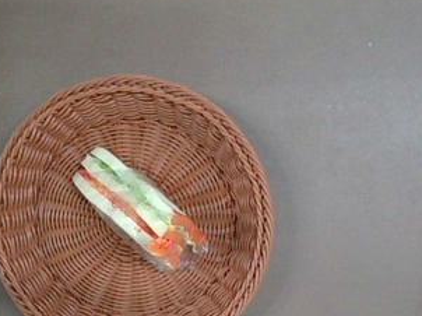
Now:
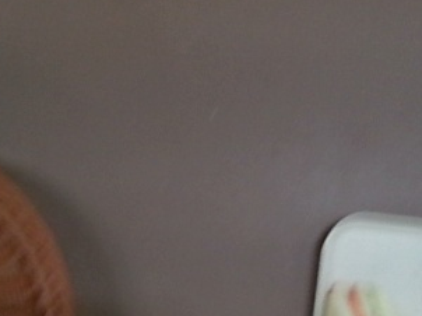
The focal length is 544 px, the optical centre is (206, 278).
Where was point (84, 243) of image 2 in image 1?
[266, 158]
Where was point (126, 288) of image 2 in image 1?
[301, 193]
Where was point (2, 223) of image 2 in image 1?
[207, 142]
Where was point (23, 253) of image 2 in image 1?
[223, 167]
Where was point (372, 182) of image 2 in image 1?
out of view
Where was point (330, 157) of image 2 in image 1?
out of view
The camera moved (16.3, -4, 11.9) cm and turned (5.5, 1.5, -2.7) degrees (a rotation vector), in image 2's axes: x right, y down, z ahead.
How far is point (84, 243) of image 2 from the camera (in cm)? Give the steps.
In image 1: (266, 158)
Lens distortion: small
Corrected for the turn = (266, 158) rotated by (-5.5, -1.5, 2.7) degrees = (255, 215)
Disparity in x = 255 - 84 = 171 px
Pixels from centre = 255 - 206 = 49 px
Depth = (focal length * move right - pixels from centre * move ahead) / disparity = (544 * 16.3 - 49 * 11.9) / 171 = (8867.2 - 583.1) / 171 = 8284.1 / 171 = 48.4 cm
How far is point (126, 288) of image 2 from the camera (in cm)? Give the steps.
In image 1: (301, 193)
Lens distortion: small
Corrected for the turn = (301, 193) rotated by (-5.5, -1.5, 2.7) degrees = (288, 250)
Disparity in x = 288 - 126 = 162 px
Pixels from centre = 288 - 206 = 82 px
Depth = (focal length * move right - pixels from centre * move ahead) / disparity = (544 * 16.3 - 82 * 11.9) / 162 = (8867.2 - 975.8) / 162 = 7891.4 / 162 = 48.7 cm
